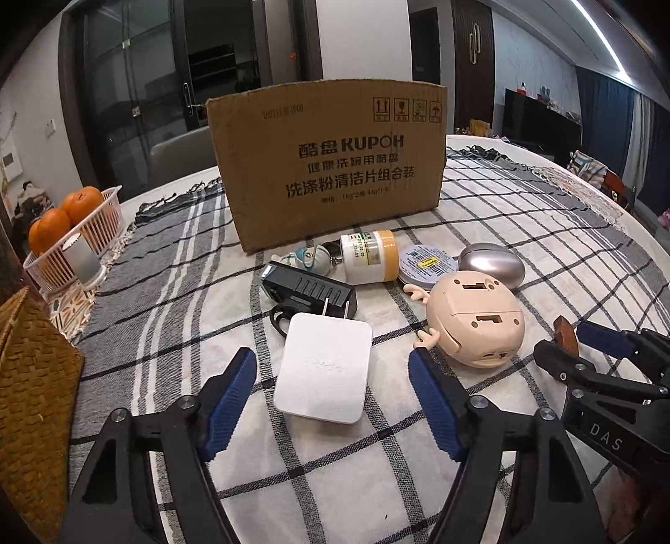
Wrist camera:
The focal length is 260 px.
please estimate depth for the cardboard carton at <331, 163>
21 centimeters
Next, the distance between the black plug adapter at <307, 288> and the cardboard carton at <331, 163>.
12 centimeters
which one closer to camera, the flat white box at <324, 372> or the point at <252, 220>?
the flat white box at <324, 372>
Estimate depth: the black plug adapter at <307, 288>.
17 centimeters
